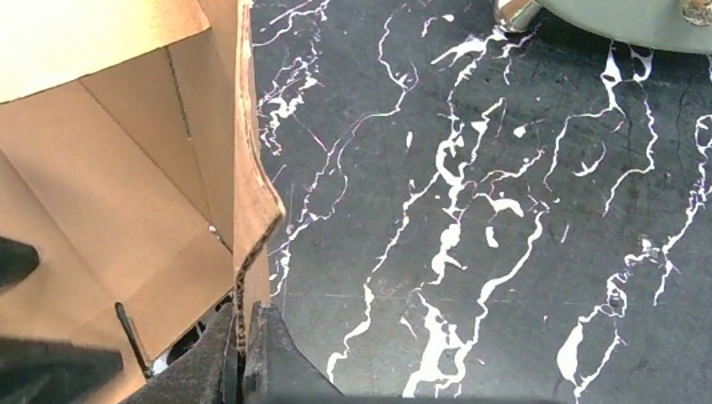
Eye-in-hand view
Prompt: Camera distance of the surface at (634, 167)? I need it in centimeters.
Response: 32.1cm or so.

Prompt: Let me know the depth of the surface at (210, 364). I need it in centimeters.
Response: I'd say 9.5cm.

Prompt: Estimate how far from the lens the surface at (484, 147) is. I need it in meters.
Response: The camera is 0.322m from the surface at (484, 147).

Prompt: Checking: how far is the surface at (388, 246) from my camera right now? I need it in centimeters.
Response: I'd estimate 28.9cm.

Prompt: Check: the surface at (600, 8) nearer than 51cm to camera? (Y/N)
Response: Y

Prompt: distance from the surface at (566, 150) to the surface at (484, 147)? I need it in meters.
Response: I get 0.042m.

